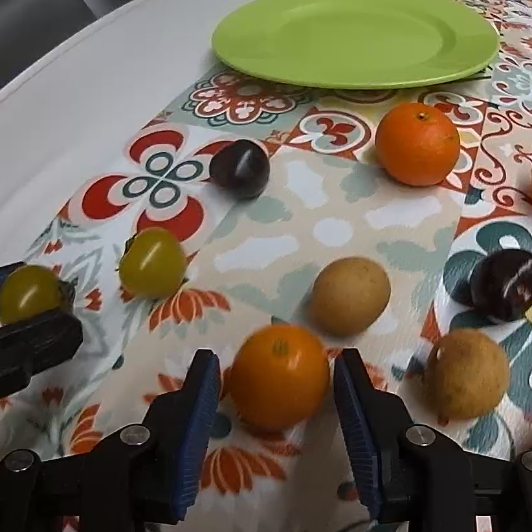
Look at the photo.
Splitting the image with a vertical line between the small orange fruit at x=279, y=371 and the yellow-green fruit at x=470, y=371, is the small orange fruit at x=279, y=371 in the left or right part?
left
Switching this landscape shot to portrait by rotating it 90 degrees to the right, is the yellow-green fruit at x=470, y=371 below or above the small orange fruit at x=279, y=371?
below
